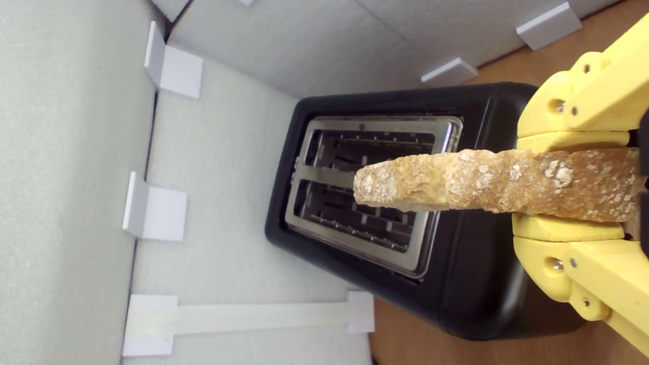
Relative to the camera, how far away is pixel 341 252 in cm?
44.8

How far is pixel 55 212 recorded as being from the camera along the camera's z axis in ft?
1.19

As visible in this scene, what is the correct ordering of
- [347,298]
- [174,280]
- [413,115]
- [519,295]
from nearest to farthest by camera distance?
[519,295] < [413,115] < [174,280] < [347,298]

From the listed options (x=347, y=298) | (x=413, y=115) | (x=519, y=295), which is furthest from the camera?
(x=347, y=298)

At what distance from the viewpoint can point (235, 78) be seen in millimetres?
651

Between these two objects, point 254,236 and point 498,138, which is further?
point 254,236

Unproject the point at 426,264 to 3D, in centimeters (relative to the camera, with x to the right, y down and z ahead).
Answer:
(10.7, 6.9, 35.7)

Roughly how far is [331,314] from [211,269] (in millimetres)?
247

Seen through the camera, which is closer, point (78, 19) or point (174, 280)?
point (78, 19)

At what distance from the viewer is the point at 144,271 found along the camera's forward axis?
0.51 m

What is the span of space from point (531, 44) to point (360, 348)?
0.59 m

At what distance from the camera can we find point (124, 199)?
1.547ft

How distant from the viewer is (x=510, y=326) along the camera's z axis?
12.53 inches

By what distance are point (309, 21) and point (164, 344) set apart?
486 mm

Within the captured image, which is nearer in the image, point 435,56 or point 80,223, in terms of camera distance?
point 80,223

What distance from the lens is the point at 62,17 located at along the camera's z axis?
38.3 cm

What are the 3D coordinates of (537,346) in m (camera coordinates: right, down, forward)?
(0.321, 0.221, 0.544)

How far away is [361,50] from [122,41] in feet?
1.10

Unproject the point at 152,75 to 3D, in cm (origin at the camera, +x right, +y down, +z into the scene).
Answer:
(-23.0, -16.7, 54.5)

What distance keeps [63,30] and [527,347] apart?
0.71 m

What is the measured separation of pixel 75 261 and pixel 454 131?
1.293 feet

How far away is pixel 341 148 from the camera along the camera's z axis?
538 mm

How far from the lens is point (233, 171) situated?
61.7cm
